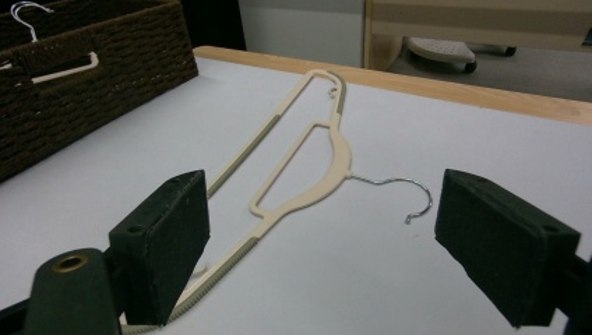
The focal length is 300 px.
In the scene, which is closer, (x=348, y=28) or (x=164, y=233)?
(x=164, y=233)

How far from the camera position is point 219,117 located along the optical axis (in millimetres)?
411

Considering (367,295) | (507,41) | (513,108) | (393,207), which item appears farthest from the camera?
(507,41)

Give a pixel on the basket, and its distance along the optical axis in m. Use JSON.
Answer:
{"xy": [91, 90], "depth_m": 0.393}

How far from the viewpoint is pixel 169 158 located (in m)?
0.354

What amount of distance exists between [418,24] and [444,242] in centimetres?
146.1

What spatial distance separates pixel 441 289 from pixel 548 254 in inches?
6.48

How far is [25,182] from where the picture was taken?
345 millimetres

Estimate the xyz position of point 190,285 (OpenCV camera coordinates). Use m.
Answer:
(-0.078, 0.088, 0.226)

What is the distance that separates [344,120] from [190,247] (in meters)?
0.314

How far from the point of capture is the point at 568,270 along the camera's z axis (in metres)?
0.064

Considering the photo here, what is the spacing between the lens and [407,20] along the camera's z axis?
132.7cm

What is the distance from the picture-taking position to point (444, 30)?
126.8 cm

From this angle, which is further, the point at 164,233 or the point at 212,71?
the point at 212,71

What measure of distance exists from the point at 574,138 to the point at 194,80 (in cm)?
51.4

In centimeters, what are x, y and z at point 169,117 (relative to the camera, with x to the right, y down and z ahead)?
(-17.6, -6.9, 42.5)

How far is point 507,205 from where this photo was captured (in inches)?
2.89

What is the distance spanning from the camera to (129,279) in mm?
66
